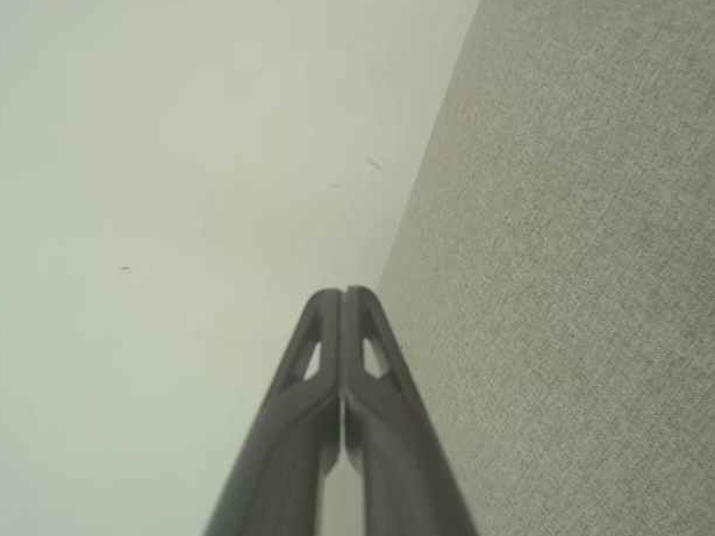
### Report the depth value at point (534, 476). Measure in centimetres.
roughly 23.3 centimetres

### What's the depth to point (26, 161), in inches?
roughly 22.2 inches

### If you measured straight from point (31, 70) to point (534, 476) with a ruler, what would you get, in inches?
roughly 21.9 inches

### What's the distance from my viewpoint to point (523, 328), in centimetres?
roughly 26.9 centimetres

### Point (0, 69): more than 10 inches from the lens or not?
yes

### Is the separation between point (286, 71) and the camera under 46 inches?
yes

